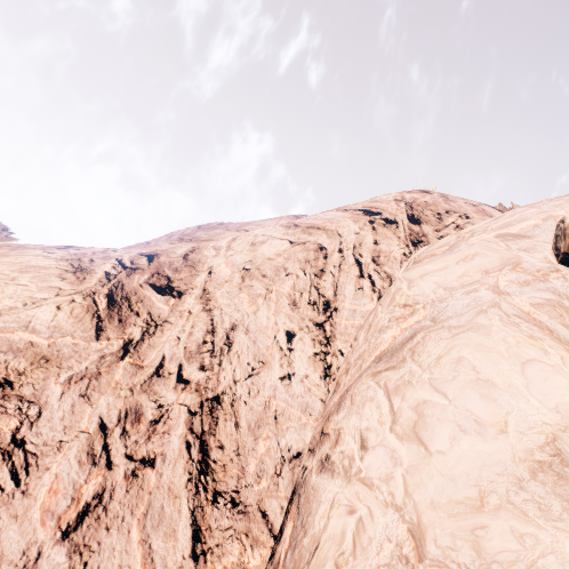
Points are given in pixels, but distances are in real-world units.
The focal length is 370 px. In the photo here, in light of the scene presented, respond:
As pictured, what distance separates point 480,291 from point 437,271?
0.32 m

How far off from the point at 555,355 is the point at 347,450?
92 cm

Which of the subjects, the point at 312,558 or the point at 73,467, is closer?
the point at 312,558

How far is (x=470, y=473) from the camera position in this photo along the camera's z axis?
103 centimetres

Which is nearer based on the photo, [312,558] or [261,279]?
[312,558]

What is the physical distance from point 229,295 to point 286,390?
3.12ft

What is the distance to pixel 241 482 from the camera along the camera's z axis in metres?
1.75

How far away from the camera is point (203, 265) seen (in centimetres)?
325

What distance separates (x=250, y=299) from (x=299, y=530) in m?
1.73

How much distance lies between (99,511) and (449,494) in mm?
1284

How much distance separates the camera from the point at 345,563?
1.00m

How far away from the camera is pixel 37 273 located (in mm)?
2472

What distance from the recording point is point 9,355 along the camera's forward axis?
1.69m

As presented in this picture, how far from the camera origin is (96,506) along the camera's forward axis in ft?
4.60

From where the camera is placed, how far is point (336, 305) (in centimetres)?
294

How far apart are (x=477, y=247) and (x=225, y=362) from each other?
5.45 feet

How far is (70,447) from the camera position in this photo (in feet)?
4.98

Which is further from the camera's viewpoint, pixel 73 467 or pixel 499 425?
pixel 73 467

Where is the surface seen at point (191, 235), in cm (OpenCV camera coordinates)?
(-188, -96, 758)

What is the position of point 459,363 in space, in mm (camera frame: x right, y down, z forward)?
(686, 313, 1385)

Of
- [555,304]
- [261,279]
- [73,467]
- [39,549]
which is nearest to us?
[39,549]

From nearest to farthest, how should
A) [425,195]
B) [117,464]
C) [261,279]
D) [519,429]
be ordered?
[519,429]
[117,464]
[261,279]
[425,195]

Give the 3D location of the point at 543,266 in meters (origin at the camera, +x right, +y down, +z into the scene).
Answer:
(1.42, -0.09, 1.95)
